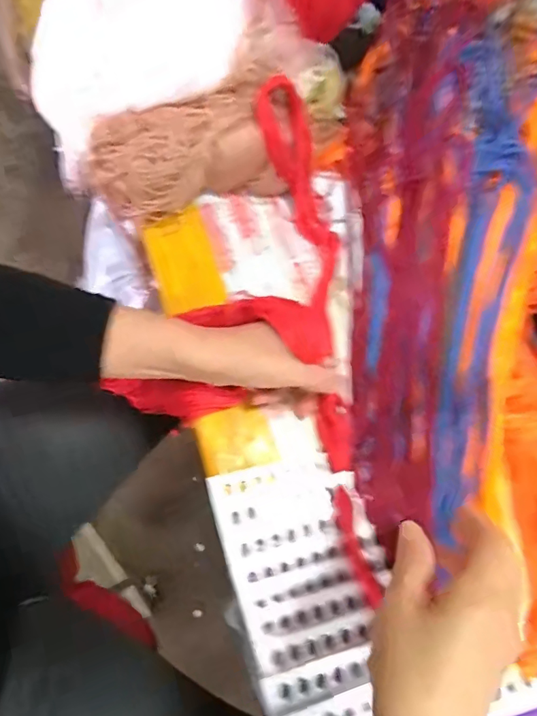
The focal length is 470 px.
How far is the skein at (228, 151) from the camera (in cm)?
45.4
